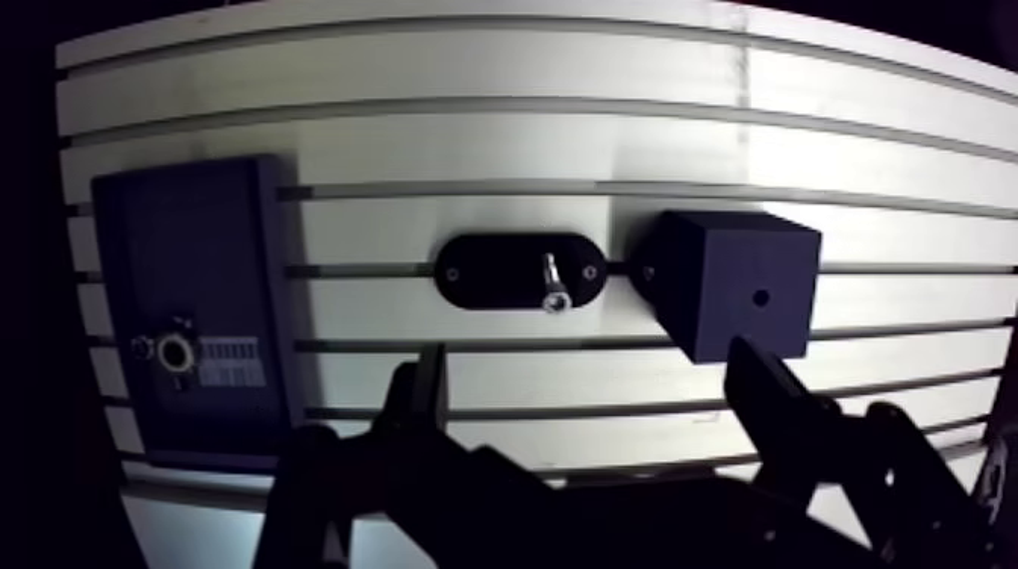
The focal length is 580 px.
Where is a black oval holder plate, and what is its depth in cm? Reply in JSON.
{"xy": [490, 264], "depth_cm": 34.3}
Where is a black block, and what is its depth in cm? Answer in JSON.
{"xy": [723, 264], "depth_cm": 28.5}
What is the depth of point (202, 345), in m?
0.359
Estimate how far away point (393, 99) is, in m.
0.327
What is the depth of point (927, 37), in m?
0.313
